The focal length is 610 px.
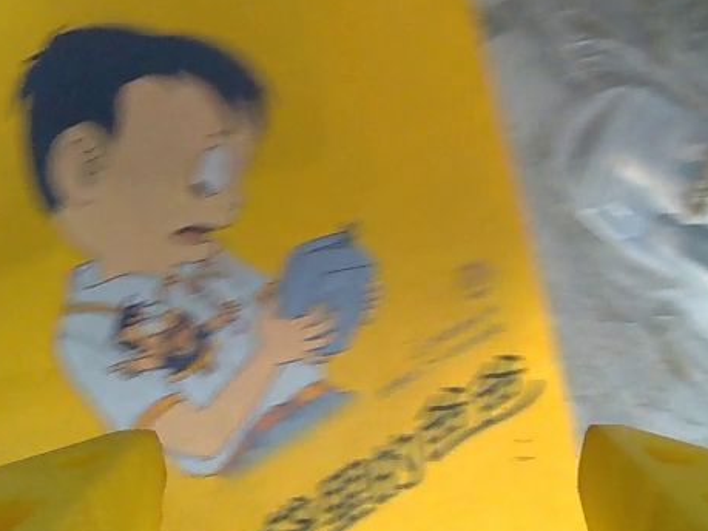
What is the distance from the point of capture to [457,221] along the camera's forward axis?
5.86 inches

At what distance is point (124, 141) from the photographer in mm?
124

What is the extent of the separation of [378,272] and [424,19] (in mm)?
60

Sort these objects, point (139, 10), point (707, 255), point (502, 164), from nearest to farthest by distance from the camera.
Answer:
point (139, 10), point (502, 164), point (707, 255)

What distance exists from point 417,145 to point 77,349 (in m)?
0.088

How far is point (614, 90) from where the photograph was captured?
177mm

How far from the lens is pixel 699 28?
0.602 ft

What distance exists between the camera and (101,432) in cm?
13.4

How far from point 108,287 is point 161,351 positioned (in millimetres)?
18

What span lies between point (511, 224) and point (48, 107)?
10.8 centimetres

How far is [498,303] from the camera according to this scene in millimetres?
156

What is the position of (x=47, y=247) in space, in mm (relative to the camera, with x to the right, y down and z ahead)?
(-63, -4, 123)

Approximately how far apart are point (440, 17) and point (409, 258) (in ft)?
0.188

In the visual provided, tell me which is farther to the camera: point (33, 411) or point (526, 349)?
point (526, 349)

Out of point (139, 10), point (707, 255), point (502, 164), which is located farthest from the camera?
point (707, 255)

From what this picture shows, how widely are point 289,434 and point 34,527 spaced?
0.083m

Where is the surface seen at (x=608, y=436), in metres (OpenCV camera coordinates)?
(0.035, 0.024, 0.085)

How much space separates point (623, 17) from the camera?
0.569ft

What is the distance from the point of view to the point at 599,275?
18.7 cm

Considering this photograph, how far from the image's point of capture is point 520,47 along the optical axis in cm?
16.4

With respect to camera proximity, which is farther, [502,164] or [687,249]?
[687,249]

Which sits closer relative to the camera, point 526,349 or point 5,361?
point 5,361

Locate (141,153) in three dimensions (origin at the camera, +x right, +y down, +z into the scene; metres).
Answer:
(-0.044, -0.023, 0.125)
